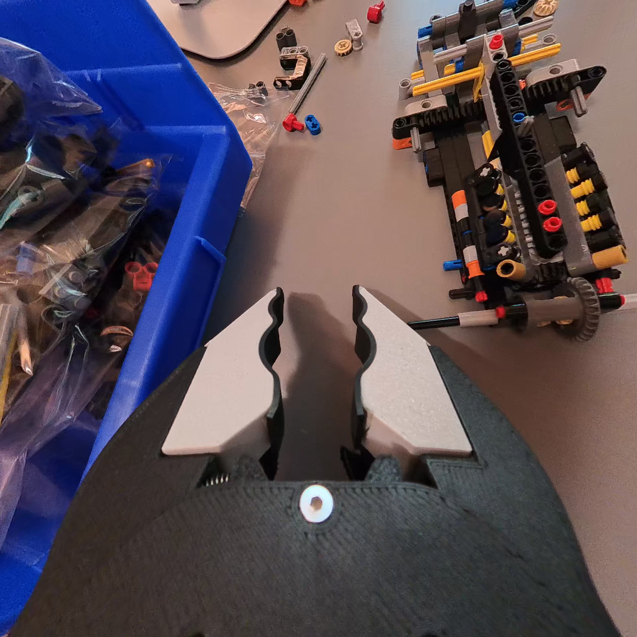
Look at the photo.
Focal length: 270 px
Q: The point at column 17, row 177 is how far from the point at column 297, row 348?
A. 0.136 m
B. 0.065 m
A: A
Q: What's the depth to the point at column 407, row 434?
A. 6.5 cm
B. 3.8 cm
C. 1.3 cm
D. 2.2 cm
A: A
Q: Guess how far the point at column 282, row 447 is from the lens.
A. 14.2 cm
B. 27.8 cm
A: A
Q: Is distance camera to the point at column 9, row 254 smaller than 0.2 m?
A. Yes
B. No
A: A
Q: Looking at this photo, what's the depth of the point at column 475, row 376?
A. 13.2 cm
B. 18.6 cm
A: A
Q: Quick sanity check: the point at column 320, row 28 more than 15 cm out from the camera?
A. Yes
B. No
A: A
